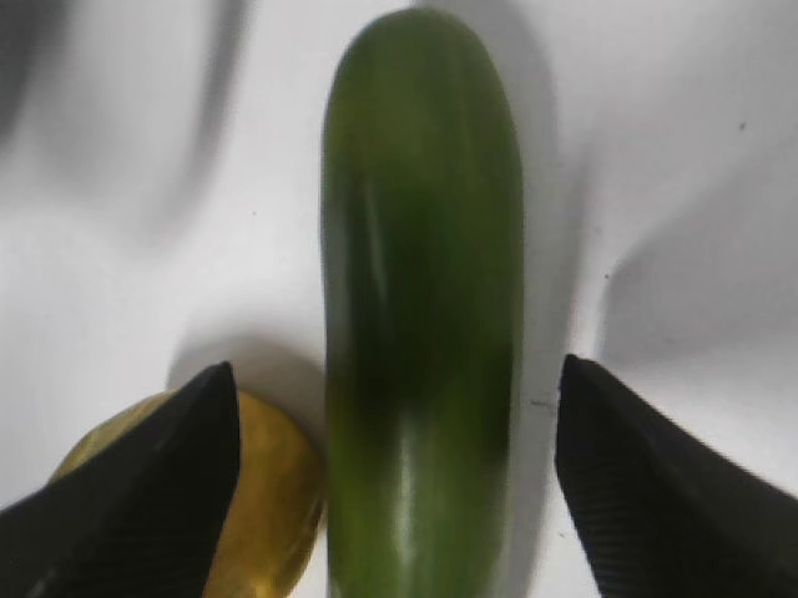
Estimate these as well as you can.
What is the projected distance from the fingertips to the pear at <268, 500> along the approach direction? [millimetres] 10 millimetres
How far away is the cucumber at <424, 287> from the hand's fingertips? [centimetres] 2.7 centimetres
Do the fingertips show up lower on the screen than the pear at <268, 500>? no
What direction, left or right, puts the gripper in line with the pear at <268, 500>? left
